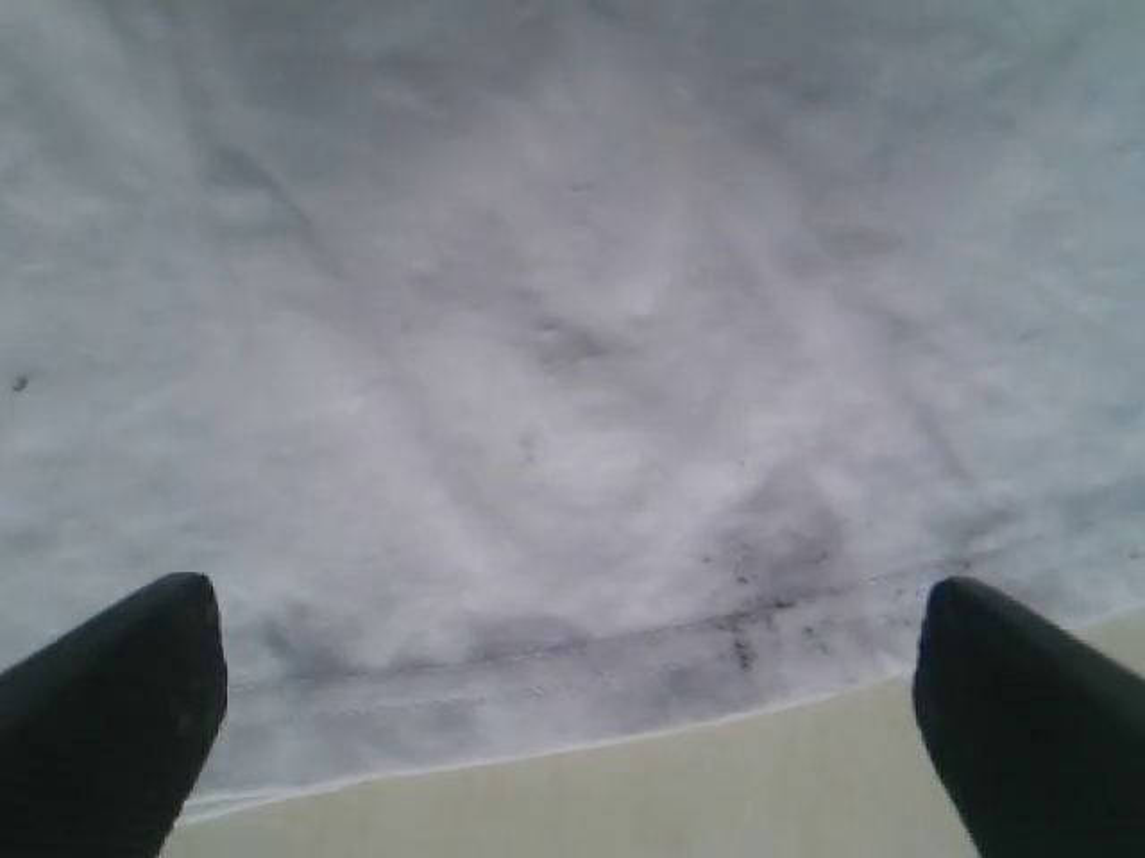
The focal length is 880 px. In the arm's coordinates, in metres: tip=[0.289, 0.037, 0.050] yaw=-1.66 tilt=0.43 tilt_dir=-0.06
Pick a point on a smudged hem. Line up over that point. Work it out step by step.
Smudged hem: pixel (535, 687)
Where the gripper would land: (564, 567)
Gap right in the image ≈ -0.006 m
Gap up in the image ≈ -0.026 m
Image right, in the arm's axes = (cos(yaw), sin(yaw)) = (cos(-1.66), sin(-1.66)) = (-0.089, -0.996)
Image up, in the arm's axes = (-sin(yaw), cos(yaw)) = (0.996, -0.089)
Move = gap right × image right + gap up × image up = -0.006 × (-0.089, -0.996) + (-0.026) × (0.996, -0.089) = (-0.025, 0.008) m
New position = tip + move = (0.289, 0.037) + (-0.025, 0.008) = (0.264, 0.045) m
Distance to move = √((-0.025)² + 0.008²) = 0.026 m
Lined up to begin with (within 0.02 m)? 0.026 ≥ 0.02, so no
